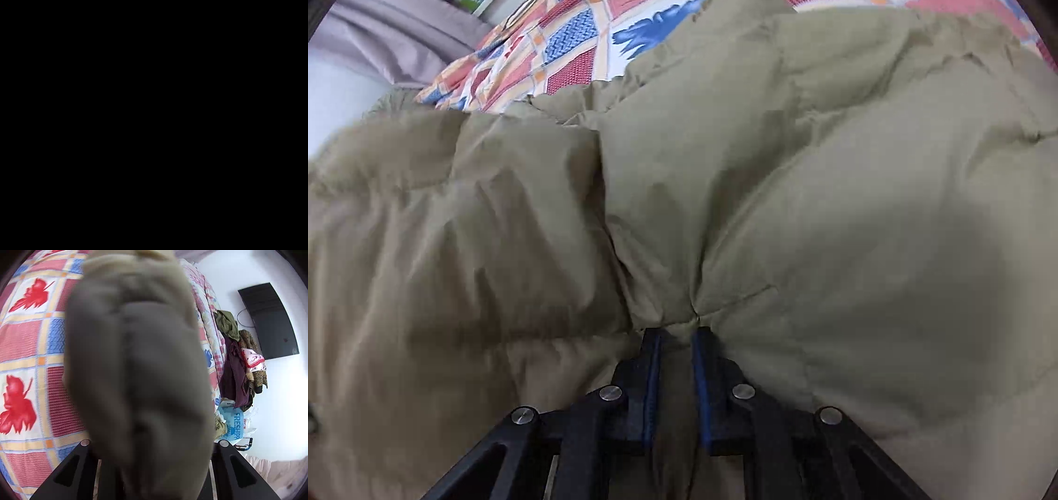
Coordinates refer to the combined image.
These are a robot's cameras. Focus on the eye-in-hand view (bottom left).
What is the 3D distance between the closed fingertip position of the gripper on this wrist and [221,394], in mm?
714

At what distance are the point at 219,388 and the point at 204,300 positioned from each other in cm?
66.0

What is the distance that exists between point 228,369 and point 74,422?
0.814 meters

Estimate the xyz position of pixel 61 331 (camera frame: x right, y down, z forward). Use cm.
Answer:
(-22.4, -12.2, 20.1)

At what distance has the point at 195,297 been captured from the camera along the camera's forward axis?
0.707 m

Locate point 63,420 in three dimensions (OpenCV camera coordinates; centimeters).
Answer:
(-19.5, 8.3, 18.7)

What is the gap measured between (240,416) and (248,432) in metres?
0.259

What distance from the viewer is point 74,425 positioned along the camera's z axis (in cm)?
20.2

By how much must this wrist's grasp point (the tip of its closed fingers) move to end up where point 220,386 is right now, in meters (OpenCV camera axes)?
(0.428, -0.006, 0.566)

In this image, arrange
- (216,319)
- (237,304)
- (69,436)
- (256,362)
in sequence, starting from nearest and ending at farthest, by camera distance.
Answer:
(69,436) → (256,362) → (216,319) → (237,304)

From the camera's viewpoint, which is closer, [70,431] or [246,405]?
[70,431]

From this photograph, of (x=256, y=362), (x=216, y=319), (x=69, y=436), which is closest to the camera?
(x=69, y=436)

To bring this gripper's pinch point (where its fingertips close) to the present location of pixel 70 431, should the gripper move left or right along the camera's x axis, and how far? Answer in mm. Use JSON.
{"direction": "left", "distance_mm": 183}

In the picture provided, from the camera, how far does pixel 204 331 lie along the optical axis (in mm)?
715

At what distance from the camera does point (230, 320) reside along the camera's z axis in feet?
2.104

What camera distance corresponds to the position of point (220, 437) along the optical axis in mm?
872

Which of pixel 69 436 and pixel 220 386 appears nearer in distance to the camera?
pixel 69 436

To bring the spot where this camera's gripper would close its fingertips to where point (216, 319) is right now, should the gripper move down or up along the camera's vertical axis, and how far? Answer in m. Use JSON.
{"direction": "up", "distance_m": 0.490}

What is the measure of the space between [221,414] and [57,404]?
3.540 feet

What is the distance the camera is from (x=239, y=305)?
0.802m

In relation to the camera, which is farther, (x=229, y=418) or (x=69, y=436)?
(x=229, y=418)

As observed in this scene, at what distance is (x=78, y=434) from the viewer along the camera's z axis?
203 mm

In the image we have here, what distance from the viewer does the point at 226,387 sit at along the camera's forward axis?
0.662m

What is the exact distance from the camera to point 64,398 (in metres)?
0.198

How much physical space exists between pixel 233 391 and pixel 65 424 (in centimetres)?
81.0

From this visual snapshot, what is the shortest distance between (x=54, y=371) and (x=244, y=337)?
103.4 centimetres

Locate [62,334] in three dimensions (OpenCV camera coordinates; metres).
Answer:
(-0.221, -0.112, 0.203)
